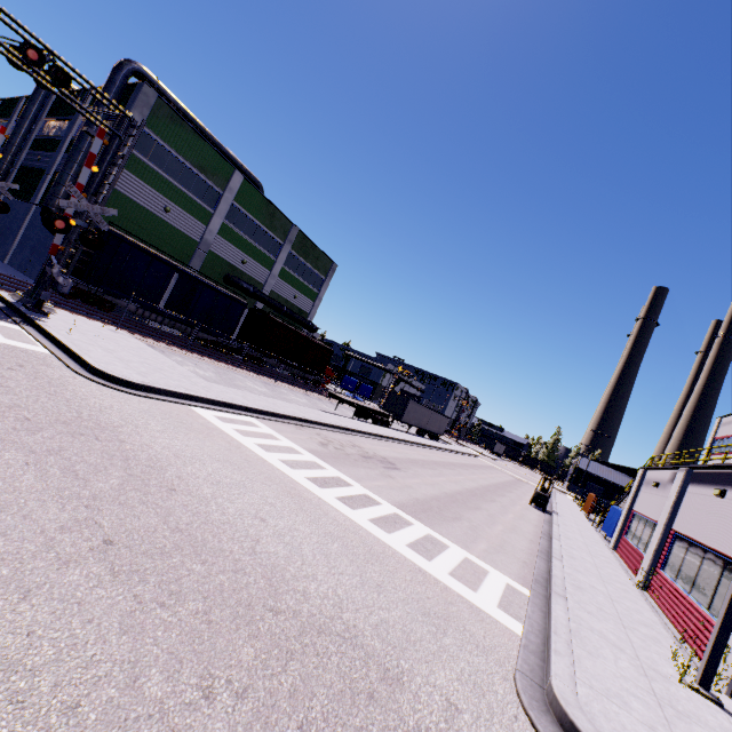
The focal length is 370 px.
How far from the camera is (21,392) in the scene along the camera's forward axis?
719 centimetres

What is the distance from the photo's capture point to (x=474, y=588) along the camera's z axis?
7551 mm

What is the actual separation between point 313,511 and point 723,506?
39.4ft

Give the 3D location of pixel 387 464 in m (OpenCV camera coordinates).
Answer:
(0.98, 4.57, 16.89)

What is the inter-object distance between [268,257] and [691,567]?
1443 inches

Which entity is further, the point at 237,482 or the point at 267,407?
the point at 267,407

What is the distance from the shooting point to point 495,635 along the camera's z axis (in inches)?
239

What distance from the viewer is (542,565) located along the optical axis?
11.4 m

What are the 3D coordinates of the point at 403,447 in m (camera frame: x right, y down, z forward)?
(2.67, 5.87, 26.27)

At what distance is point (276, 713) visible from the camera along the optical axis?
3150 millimetres

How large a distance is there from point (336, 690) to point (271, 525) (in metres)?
3.08

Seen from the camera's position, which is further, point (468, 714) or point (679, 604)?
point (679, 604)

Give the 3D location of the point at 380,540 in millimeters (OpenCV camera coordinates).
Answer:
(307, 3745, 7859)

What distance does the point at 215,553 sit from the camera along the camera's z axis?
4945 millimetres

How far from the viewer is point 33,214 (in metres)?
27.5

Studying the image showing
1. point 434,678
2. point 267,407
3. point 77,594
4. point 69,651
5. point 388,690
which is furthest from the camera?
point 267,407

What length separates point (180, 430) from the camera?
909 centimetres

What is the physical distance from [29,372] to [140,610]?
776cm

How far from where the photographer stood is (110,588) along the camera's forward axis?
365cm

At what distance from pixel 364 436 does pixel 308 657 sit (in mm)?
18773

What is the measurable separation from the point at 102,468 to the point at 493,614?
724 cm

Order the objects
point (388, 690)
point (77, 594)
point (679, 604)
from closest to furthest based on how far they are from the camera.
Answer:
point (77, 594) < point (388, 690) < point (679, 604)

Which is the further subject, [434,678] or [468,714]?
[434,678]
